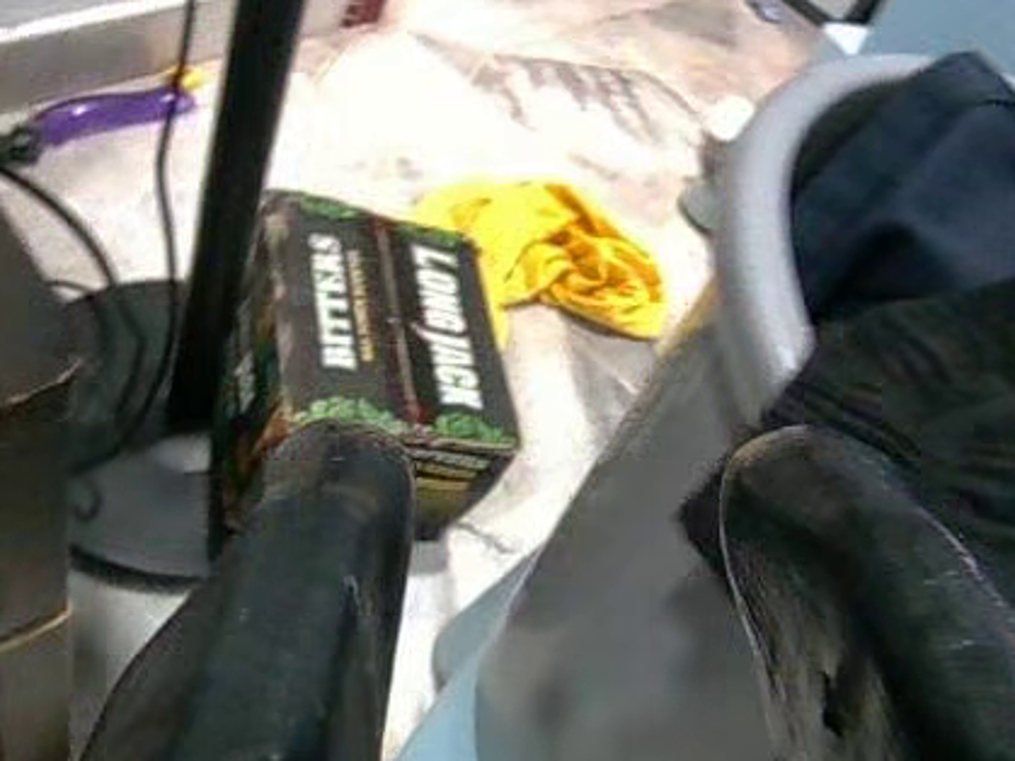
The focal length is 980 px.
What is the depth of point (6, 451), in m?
0.361
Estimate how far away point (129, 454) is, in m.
0.826
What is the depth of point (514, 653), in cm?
44.5
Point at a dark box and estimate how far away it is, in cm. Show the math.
Pixel: (362, 318)
Endpoints: (226, 367), (502, 367)
Span in pixels = 502 - 226 = 276 px
Real span: about 23.7 cm
Distance = focal length * real span / span in pixels = 980 * 23.7 / 276 = 84.2 cm
